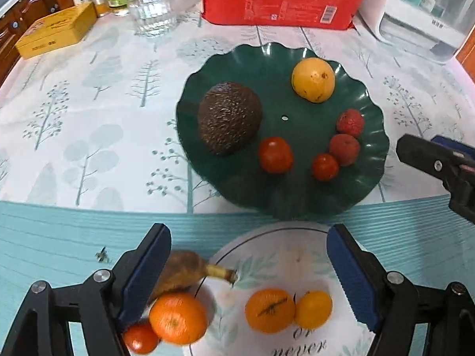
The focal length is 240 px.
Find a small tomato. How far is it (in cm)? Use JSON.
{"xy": [141, 338], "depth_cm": 14.5}
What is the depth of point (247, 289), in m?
0.193
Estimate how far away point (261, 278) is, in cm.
19.9
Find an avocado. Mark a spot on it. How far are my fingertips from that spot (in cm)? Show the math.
Where the fingertips would meet: pixel (245, 227), depth ≈ 13.1 cm
Avocado: pixel (230, 118), depth ≈ 21.2 cm
Forward = object depth - fingertip depth = 21.2 - 13.1 = 8.1 cm
Right of the fingertips ≈ -1.4 cm
Down from the fingertips ≈ -7.5 cm
Total distance = √(forward² + right² + down²) = √(8.1² + (-1.4)² + (-7.5)²) = 11.1 cm
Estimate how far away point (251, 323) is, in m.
0.161
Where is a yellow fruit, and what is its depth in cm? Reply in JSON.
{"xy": [313, 79], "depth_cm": 25.7}
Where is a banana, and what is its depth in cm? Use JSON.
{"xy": [184, 272], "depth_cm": 17.0}
